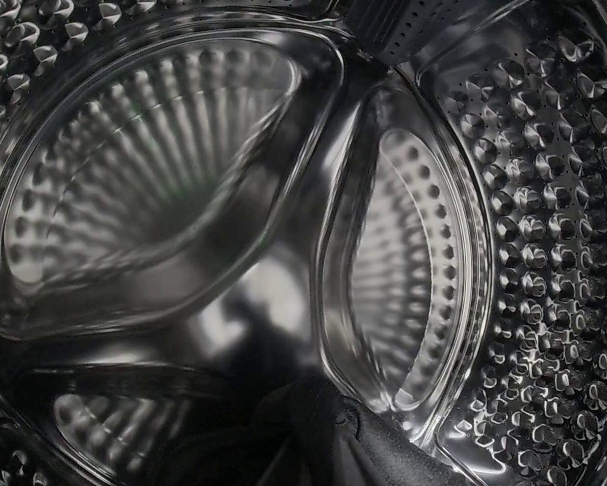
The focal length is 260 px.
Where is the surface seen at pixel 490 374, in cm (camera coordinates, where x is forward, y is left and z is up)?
(20.5, -19.1, -12.6)

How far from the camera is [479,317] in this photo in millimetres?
237

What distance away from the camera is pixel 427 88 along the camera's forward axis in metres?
0.21

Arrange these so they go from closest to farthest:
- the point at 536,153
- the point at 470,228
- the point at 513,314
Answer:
the point at 536,153, the point at 513,314, the point at 470,228

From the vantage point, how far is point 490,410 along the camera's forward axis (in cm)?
18.7

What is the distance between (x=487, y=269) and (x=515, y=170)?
10.6cm

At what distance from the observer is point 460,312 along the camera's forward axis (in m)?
0.25

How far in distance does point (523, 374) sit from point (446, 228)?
172 mm

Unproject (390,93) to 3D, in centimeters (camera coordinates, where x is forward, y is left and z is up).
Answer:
(21.6, -7.5, 13.6)

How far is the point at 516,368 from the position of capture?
181mm

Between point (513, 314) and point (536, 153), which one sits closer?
point (536, 153)

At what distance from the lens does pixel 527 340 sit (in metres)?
0.18

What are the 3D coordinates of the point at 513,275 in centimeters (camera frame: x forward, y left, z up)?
(20.3, -19.9, -2.3)

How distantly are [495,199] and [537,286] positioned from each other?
8.9cm

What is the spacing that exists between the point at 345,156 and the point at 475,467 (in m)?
0.31

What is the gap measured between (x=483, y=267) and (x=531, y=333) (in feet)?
0.28

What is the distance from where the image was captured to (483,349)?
8.79 inches

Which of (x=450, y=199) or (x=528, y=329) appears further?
(x=450, y=199)

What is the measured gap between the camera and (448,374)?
0.799ft

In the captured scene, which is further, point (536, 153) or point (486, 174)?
point (486, 174)

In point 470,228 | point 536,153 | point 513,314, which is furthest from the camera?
point 470,228

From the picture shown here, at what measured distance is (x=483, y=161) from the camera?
20.6 cm

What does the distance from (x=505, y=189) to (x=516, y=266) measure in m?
0.07
